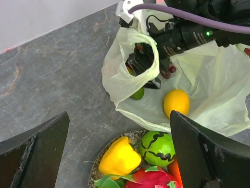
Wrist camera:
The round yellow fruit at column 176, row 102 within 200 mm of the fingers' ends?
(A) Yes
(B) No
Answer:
B
